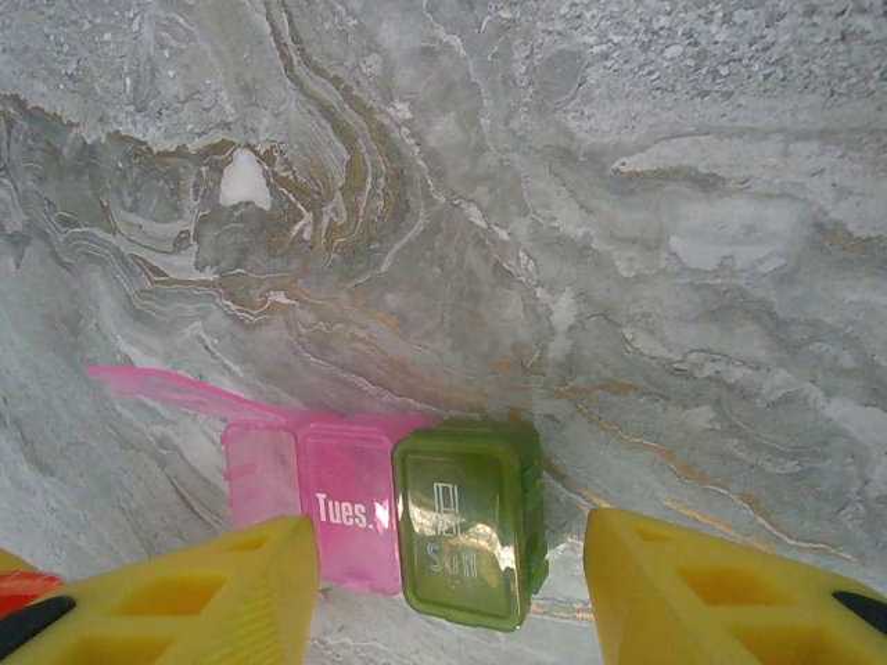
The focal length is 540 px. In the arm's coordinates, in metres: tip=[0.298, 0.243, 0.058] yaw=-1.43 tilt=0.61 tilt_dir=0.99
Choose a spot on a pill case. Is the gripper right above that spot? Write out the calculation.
Pill case: pixel (417, 520)
Where the gripper would land: (493, 503)
Gap right in the image: about -0.017 m
Gap up in the image: about -0.007 m
Image right, in the arm's axes = (cos(yaw), sin(yaw)) = (cos(-1.43), sin(-1.43)) = (0.140, -0.990)
Image up, in the arm's axes = (-sin(yaw), cos(yaw)) = (0.990, 0.140)
Move = gap right * image right + gap up * image up = -0.017 * (0.140, -0.990) + (-0.007) * (0.990, 0.140) = (-0.009, 0.016) m
Goal = tip + move = (0.298, 0.243) + (-0.009, 0.016) = (0.289, 0.259) m
Distance to move = sqrt((-0.009)^2 + 0.016^2) = 0.018 m
Lined up (within 0.02 m)? 0.018 < 0.02, so yes
